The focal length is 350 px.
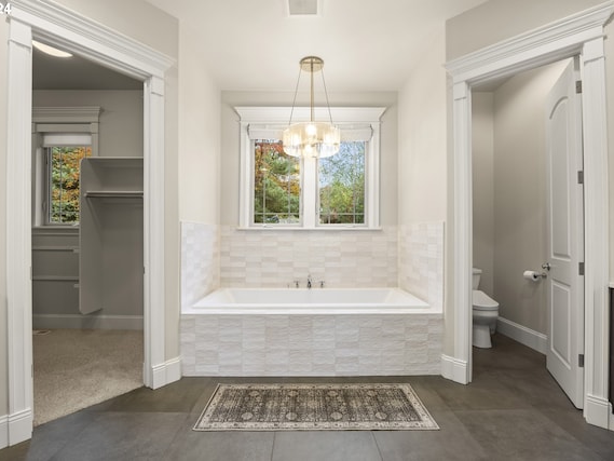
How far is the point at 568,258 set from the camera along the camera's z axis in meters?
2.39

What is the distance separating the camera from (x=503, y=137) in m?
3.86

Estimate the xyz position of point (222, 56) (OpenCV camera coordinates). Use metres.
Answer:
(-0.78, -1.61, 3.20)

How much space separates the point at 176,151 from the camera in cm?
266

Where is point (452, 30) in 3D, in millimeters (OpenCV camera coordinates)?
(1118, -1532, 2649)

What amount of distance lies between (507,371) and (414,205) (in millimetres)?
1598

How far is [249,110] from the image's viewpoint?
386 cm

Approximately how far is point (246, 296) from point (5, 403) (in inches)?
84.5

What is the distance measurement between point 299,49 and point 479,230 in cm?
279

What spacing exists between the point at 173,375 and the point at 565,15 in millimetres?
3576

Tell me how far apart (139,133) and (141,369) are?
2462 mm

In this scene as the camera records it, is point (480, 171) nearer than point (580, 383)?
No

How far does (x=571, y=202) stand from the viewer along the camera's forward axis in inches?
90.8

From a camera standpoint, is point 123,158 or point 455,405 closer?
point 455,405

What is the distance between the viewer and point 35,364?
9.54ft

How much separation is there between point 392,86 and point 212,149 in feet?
6.77

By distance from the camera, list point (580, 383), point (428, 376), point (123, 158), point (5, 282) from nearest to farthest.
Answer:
1. point (5, 282)
2. point (580, 383)
3. point (428, 376)
4. point (123, 158)

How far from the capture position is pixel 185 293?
278cm

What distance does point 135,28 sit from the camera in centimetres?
240

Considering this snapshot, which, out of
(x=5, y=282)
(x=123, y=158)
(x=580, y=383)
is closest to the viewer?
(x=5, y=282)

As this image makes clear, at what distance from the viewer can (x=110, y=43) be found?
224cm

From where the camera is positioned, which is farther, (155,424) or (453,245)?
(453,245)

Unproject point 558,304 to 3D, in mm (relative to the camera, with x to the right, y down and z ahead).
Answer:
(1857, 550, 2548)
